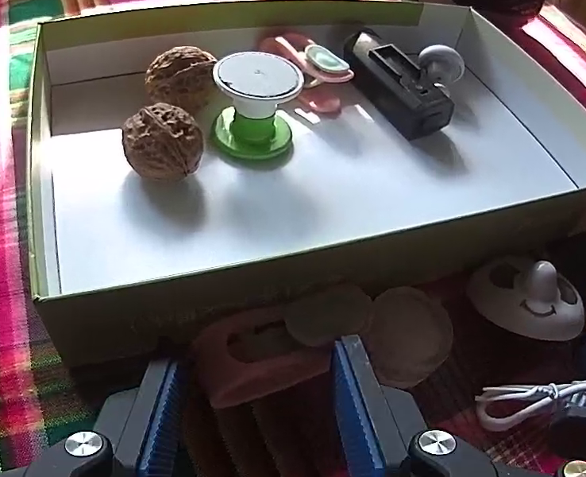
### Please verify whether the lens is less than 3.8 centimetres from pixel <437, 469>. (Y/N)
N.

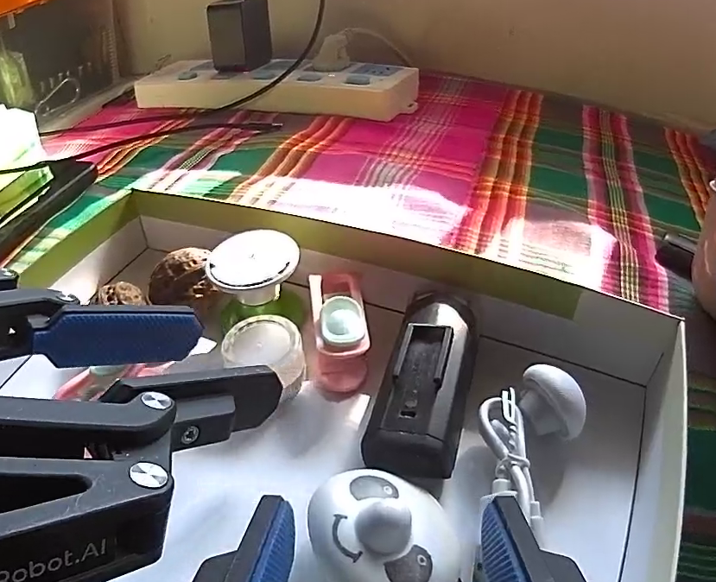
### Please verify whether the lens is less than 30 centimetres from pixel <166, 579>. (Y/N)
Y.

